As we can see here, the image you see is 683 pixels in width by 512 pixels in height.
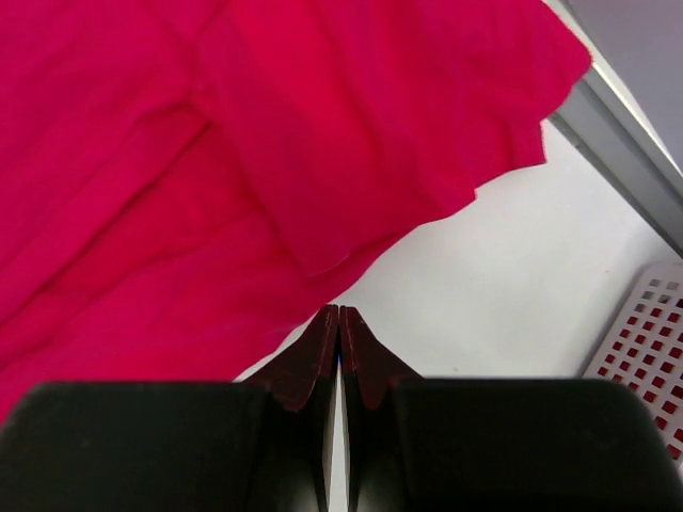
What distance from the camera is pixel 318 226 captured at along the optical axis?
22.0 centimetres

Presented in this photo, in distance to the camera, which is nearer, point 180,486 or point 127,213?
point 180,486

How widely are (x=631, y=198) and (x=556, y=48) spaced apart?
132 millimetres

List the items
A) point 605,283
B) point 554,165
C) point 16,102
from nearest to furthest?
point 16,102 < point 554,165 < point 605,283

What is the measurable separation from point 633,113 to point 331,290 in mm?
233

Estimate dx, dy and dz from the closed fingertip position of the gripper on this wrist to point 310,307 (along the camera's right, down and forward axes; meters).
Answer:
(-0.015, 0.009, 0.083)

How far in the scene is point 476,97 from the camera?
23.9cm

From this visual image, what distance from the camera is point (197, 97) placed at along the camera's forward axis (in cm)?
19.7

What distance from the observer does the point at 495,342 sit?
29.2cm

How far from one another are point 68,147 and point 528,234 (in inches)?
10.47

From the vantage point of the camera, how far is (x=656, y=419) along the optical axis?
0.825ft

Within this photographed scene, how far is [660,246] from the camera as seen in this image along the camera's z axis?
1.057 ft

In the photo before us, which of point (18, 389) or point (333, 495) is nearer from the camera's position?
point (333, 495)

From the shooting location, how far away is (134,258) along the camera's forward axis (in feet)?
0.674

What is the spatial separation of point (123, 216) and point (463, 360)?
22.6 cm

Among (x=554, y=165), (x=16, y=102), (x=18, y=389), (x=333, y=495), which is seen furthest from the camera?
(x=554, y=165)

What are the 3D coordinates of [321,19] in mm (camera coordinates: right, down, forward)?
(-8, -115, 204)

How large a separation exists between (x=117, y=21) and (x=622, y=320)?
364 mm

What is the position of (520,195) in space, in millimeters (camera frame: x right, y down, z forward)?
(118, -38, 271)

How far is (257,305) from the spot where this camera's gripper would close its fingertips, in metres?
0.086

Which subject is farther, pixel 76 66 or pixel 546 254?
pixel 546 254

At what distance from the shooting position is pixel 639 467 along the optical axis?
2.9 cm

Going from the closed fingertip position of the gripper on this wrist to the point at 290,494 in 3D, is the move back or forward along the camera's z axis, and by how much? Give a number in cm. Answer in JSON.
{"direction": "back", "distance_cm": 9.6}

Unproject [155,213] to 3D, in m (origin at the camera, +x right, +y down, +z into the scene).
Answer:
(-0.089, -0.020, 0.205)

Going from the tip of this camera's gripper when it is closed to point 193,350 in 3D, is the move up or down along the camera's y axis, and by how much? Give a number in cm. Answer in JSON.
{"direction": "down", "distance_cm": 2.9}

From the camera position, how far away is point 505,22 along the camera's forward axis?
9.08 inches

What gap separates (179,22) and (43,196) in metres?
0.099
